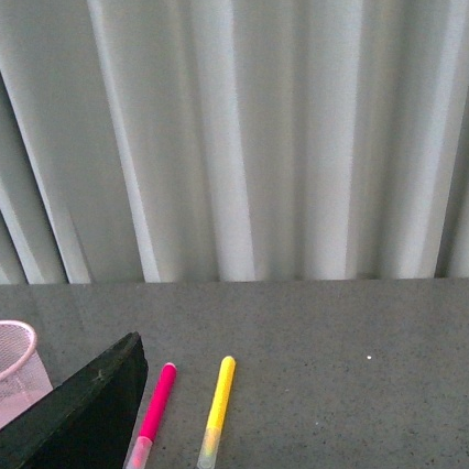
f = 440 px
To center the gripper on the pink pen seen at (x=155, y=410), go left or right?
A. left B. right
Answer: A. left
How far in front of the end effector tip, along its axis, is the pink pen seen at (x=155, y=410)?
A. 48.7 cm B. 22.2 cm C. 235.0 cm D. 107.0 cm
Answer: B. 22.2 cm
